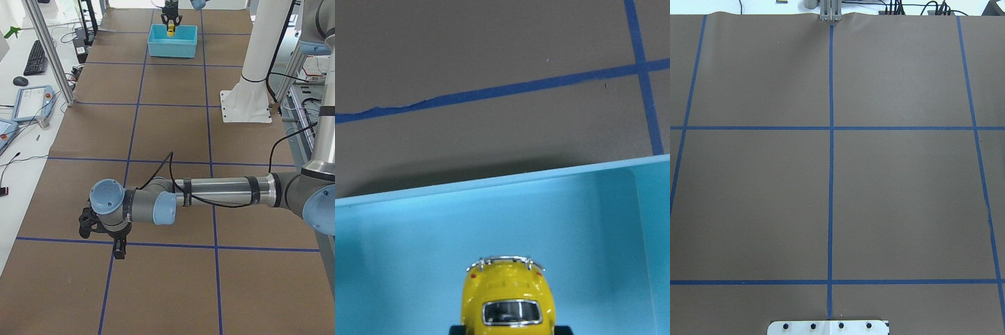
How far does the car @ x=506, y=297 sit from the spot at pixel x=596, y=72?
0.247 metres

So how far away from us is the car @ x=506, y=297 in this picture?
0.146 metres

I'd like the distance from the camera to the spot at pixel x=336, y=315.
0.293 metres

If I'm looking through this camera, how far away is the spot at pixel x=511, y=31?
0.313 metres

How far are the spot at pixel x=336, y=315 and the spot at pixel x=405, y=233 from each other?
0.101 metres

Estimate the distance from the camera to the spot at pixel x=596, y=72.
0.319 metres

